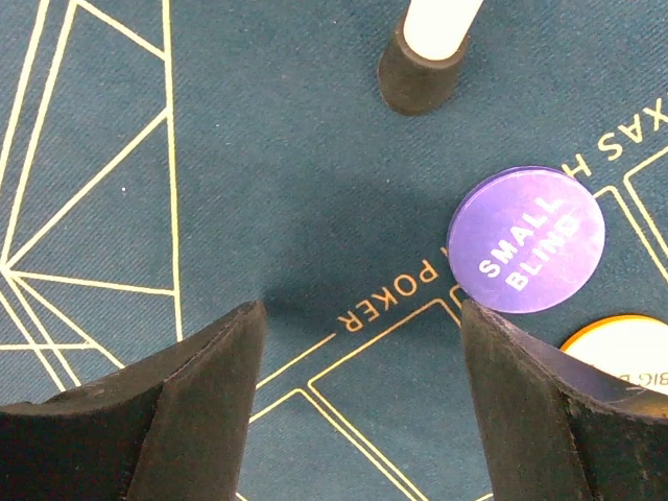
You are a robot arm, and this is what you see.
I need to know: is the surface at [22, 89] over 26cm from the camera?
No
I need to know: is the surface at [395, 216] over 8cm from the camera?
Yes
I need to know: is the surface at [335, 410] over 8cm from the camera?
Yes
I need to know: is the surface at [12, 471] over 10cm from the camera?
No
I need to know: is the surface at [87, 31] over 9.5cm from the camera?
Yes
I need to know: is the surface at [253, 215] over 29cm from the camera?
No
